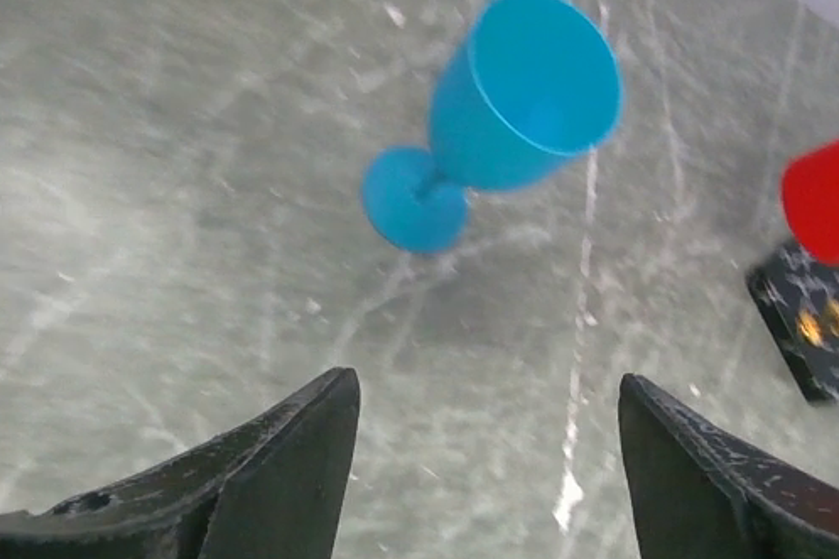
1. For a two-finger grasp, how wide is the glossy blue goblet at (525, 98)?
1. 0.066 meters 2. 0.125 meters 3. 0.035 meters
1
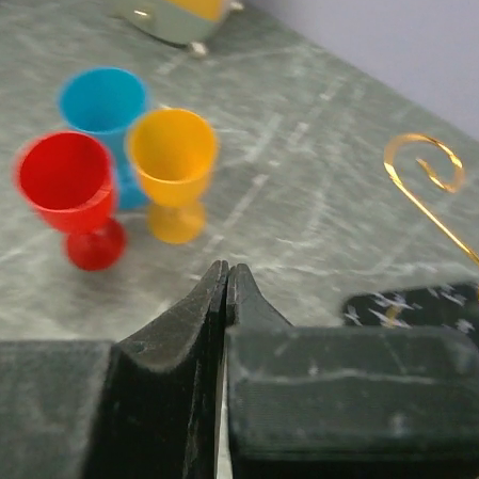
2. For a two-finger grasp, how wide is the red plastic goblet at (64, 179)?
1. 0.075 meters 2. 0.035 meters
1
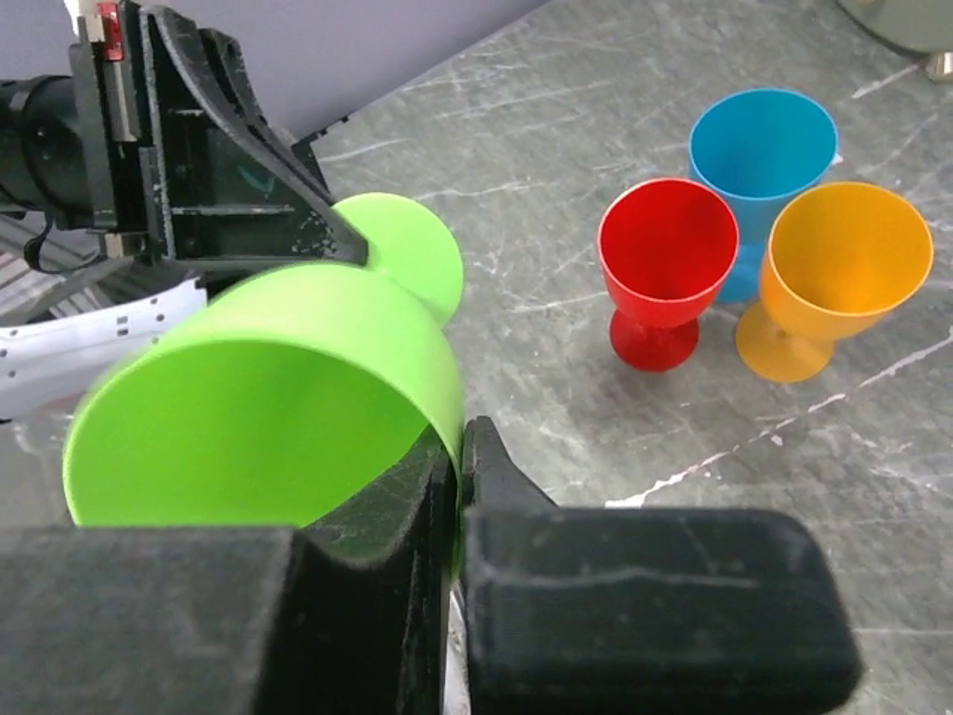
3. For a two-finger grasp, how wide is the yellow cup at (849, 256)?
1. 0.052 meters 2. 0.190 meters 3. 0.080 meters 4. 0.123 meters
3
